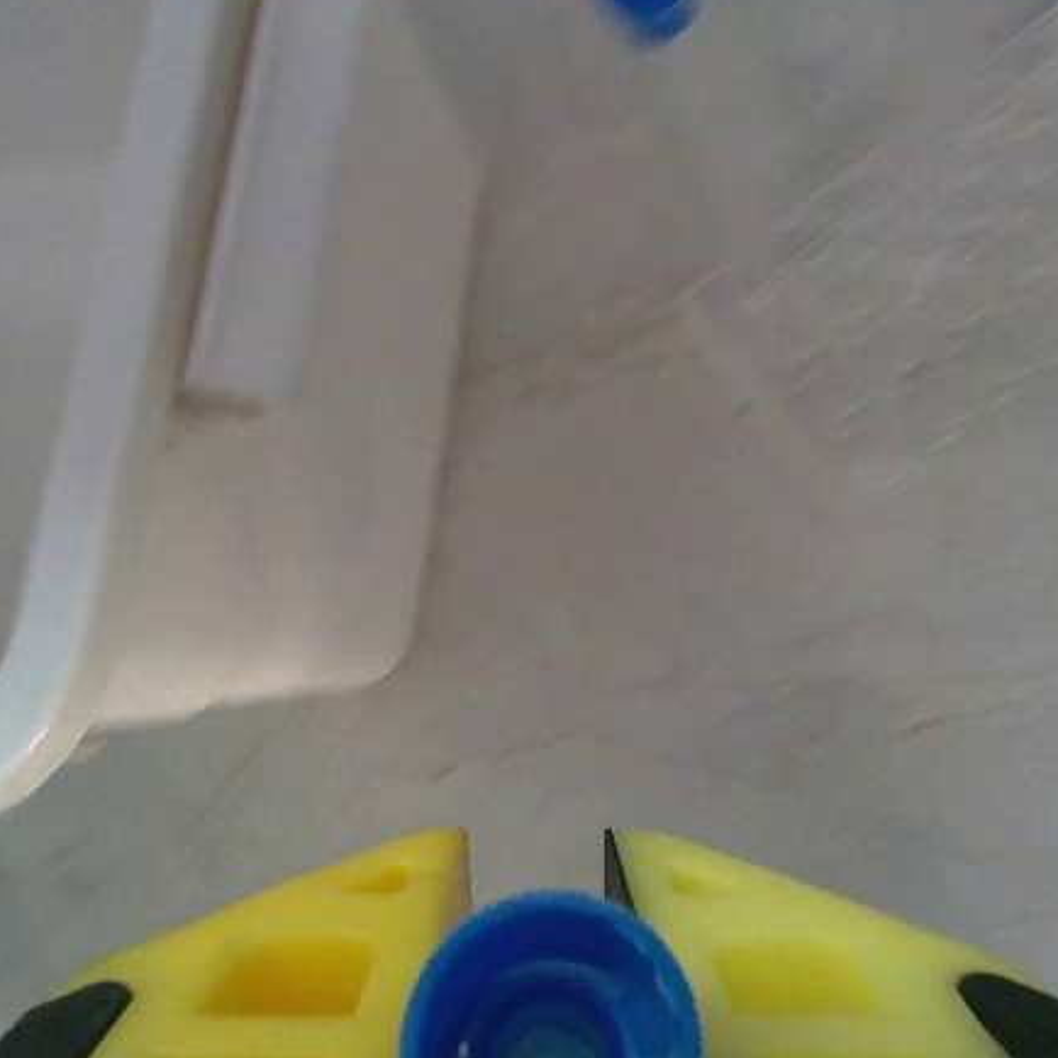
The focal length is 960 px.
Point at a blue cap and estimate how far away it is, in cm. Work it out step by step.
Position in the image: (554, 995)
Endpoints: (413, 995), (691, 995)
Size in pixels = 691 − 413 = 278 px
Real size ≈ 1.8 cm
Distance from the camera = focal length × real size / size in pixels = 960 × 1.8 / 278 = 6.2 cm
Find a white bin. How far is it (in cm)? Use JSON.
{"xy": [115, 198], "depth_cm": 15.1}
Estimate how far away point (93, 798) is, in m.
0.334
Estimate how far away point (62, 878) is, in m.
0.332
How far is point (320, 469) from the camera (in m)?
0.228
